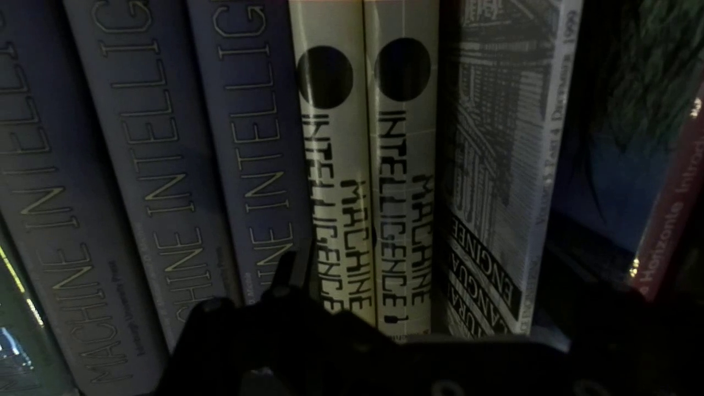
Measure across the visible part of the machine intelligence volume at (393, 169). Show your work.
Physical size ≈ 2.8 cm
Edge pixels: (371, 169), (434, 169)
Apparent size = 434 − 371 = 63 px
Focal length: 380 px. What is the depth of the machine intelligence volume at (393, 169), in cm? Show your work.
Depth = focal length × physical size ÷ apparent size = 380 × 2.8 ÷ 63 = 16.9 cm
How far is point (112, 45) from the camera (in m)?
0.129
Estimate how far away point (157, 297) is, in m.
0.174
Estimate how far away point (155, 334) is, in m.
0.182
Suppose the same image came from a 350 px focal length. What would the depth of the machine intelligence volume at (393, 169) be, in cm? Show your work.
Depth = focal length × physical size ÷ apparent size = 350 × 2.8 ÷ 63 = 15.6 cm
